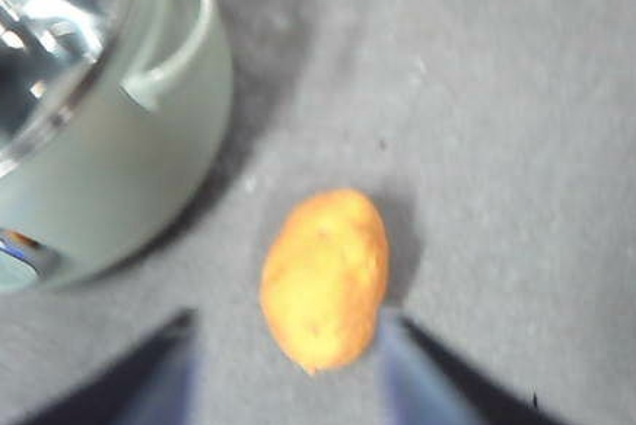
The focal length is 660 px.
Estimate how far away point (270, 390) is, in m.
0.363
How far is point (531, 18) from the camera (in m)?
0.398
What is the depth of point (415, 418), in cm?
11.0
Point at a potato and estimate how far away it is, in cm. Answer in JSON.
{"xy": [324, 276], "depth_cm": 32.0}
